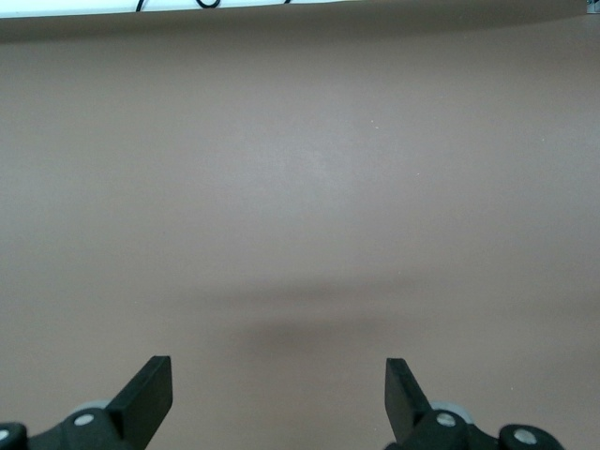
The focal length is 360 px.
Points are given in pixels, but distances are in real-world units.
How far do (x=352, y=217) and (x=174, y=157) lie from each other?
289 mm

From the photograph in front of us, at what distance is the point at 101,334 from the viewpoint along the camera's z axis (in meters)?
0.571

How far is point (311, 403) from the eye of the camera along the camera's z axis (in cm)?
57.7

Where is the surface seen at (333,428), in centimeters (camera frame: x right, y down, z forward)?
(4.9, 31.8, 57.8)

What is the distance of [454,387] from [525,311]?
0.536ft

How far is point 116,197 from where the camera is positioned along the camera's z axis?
1.846 ft

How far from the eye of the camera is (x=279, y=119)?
55.6 centimetres

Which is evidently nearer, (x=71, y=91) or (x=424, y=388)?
(x=71, y=91)

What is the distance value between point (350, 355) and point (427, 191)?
0.282 meters

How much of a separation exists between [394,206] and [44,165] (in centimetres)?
54.7

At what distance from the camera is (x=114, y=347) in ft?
1.877

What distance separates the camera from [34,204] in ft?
1.857

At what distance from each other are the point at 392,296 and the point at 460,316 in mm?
112

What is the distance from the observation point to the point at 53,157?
1.844 feet

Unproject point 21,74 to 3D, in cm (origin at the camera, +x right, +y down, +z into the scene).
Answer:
(-43.4, -24.0, 55.9)

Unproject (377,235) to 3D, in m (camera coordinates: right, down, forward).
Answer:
(0.115, 0.009, 0.560)

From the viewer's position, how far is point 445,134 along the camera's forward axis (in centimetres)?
55.3

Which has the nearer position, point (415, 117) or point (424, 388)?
point (415, 117)

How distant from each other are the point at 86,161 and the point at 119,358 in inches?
12.34

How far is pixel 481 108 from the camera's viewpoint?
551 millimetres
